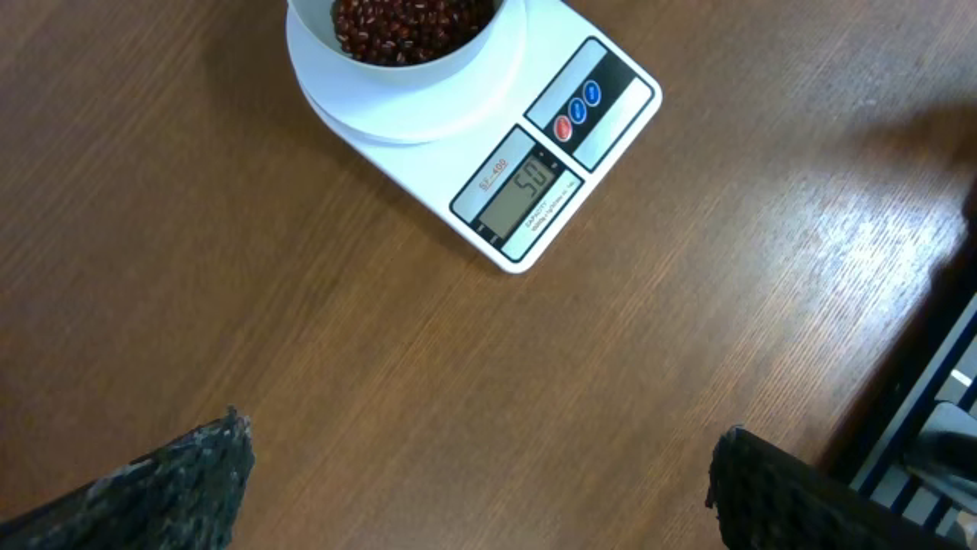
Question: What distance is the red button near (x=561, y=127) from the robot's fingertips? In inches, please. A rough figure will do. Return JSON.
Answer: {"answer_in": 10}

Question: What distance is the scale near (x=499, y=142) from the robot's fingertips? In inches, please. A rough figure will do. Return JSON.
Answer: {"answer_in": 9}

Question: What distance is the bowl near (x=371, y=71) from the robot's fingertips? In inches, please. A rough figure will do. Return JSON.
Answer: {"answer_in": 8}

